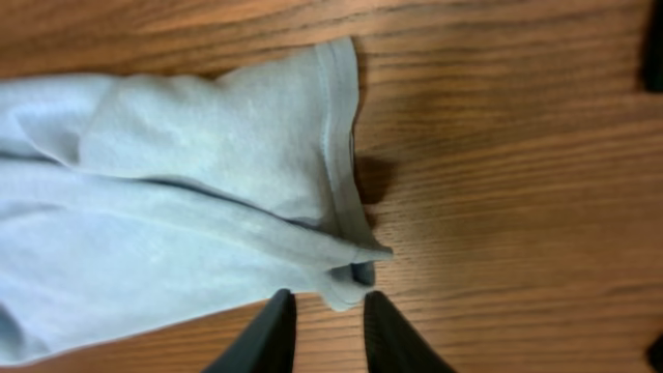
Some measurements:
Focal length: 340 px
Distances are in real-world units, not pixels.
(1) Distance, pixel (137, 153) to pixel (156, 74)? Tell me briefly.
Solution: Approximately 4.3cm.
(2) i need the depth for pixel (112, 164)
Tell me briefly.
Solution: I'd estimate 17.0cm.
(3) what is distance between pixel (198, 104) and pixel (320, 81)
Tell me briefly.
Solution: I get 5.7cm.
(4) Camera-to-pixel (320, 81) range? Tell me briefly.
Solution: Depth: 15.3cm.
(5) Pixel (137, 153) is it farther from camera than pixel (511, 44)?
Solution: Yes
(6) Quick one: depth of pixel (572, 340)? Tell me briefly.
Solution: Depth: 19.1cm.
(7) Let me check the distance from pixel (112, 164) to pixel (511, 44). Tell me briefly.
Solution: It comes to 19.5cm.
(8) Range to pixel (156, 74)? Tell me briefly.
Solution: Looks like 17.1cm.
